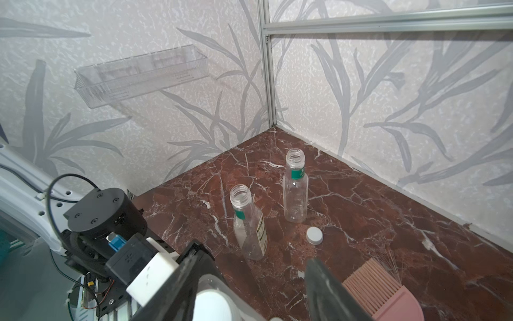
- side shift to align with the pink brush near (383, 291): right: 25.8 cm
- side shift to align with the loose cap near (314, 234): right: 16.0 cm
- tool tip to the pink brush near (383, 291) along axis: 15.0 cm
